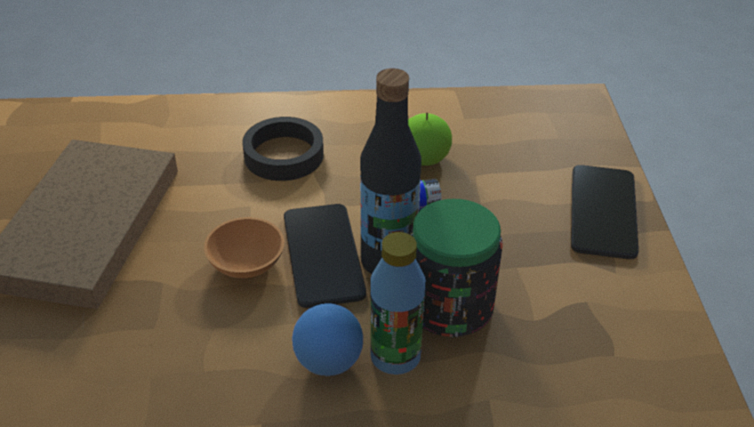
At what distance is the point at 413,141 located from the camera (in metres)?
0.858

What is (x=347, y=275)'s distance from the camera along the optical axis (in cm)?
93.7

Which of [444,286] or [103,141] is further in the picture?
[103,141]

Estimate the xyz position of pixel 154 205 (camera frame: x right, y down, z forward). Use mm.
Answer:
(-253, -10, 1016)

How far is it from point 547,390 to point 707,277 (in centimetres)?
122.4

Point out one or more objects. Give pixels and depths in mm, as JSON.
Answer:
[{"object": "bottle", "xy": [397, 306], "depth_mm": 788}, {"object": "phone", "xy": [604, 213], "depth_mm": 1014}]

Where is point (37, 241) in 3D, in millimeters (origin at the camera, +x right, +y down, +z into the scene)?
(-356, 29, 940)

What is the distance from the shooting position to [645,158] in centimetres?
223.6

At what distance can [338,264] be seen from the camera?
3.112ft

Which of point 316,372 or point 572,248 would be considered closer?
point 316,372

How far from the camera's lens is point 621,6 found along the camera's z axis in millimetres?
2814

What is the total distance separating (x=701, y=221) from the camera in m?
2.062

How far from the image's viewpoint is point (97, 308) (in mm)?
907

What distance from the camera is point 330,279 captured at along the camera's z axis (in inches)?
36.68

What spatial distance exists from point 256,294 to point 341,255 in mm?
101

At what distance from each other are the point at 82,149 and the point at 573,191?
57.9cm

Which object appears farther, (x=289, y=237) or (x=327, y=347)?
(x=289, y=237)

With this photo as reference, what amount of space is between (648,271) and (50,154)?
2.356 feet
